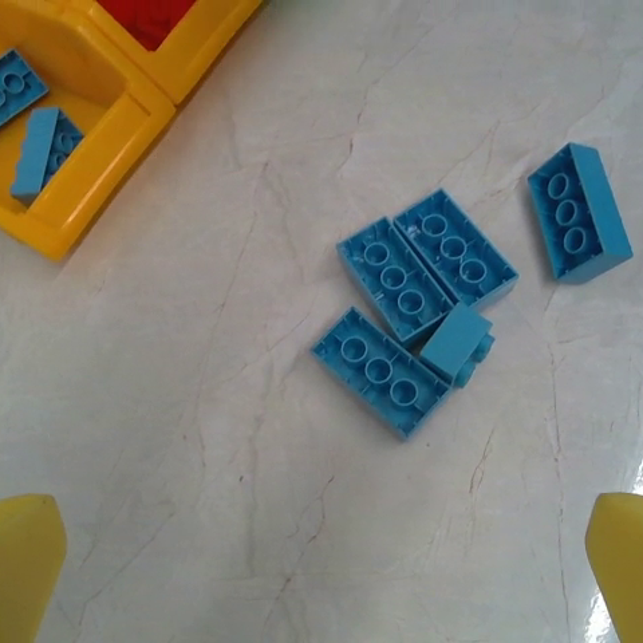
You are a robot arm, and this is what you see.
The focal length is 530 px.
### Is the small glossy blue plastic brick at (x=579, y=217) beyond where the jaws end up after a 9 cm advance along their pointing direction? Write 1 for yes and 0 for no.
1

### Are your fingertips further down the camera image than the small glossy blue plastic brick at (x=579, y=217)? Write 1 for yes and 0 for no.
1.

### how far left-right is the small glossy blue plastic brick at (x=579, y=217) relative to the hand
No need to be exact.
Right: 13 cm.

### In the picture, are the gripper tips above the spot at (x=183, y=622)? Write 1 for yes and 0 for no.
1.

